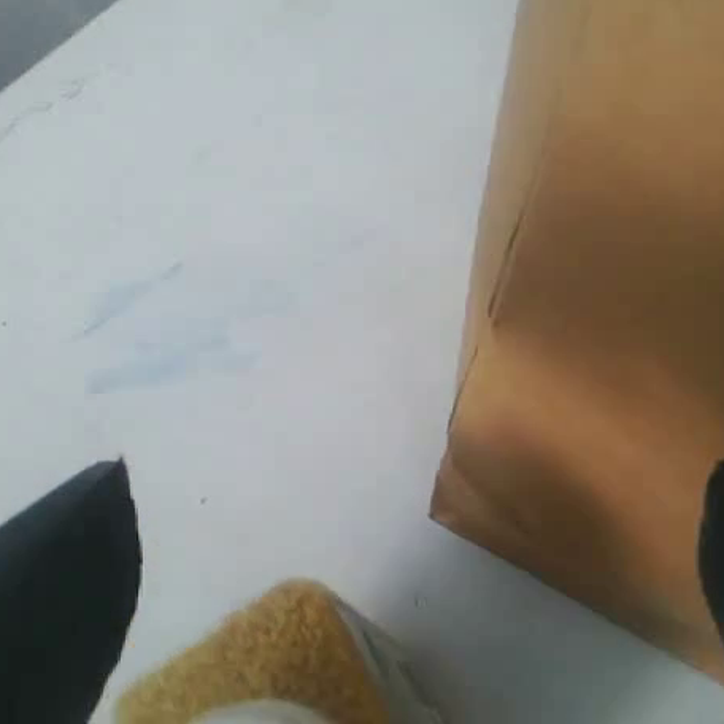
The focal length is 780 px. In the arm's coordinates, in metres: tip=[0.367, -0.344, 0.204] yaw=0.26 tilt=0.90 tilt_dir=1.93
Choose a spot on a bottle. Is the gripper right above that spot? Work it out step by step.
Bottle: at (272, 661)
Spot straight below the gripper: (479, 664)
Error right in the picture ~ -0.037 m
Error up in the picture ~ -0.014 m
Picture right, in the arm's axes = (cos(yaw), sin(yaw)) = (cos(0.26), sin(0.26)) = (0.966, 0.257)
Picture up, in the arm's axes = (-sin(yaw), cos(yaw)) = (-0.257, 0.966)
Move = error right * picture right + error up * picture up = -0.037 * (0.966, 0.257) + (-0.014) * (-0.257, 0.966) = (-0.032, -0.023) m
Goal = tip + move = (0.367, -0.344) + (-0.032, -0.023) = (0.335, -0.367) m
Length of the move = sqrt((-0.032)**2 + (-0.023)**2) = 0.039 m
Lined up (within 0.02 m)? 0.039 >= 0.02, so no
